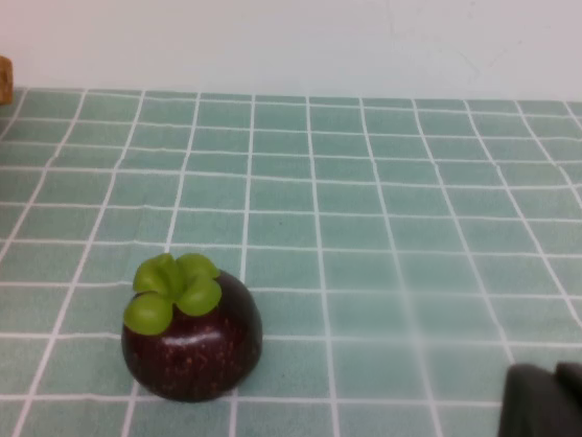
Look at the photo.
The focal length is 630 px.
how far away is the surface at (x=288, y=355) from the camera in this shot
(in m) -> 0.350 meters.
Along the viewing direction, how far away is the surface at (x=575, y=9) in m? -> 0.581 meters.
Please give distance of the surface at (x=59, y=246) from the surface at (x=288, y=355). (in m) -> 0.174 meters.
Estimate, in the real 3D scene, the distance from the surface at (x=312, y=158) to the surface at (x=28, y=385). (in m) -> 0.283 meters.
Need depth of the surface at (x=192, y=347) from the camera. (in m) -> 0.304 meters.
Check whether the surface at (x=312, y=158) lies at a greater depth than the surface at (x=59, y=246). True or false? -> True.
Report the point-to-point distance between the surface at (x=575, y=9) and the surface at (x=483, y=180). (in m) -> 0.201 meters.
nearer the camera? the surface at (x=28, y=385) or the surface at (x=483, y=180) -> The surface at (x=28, y=385).
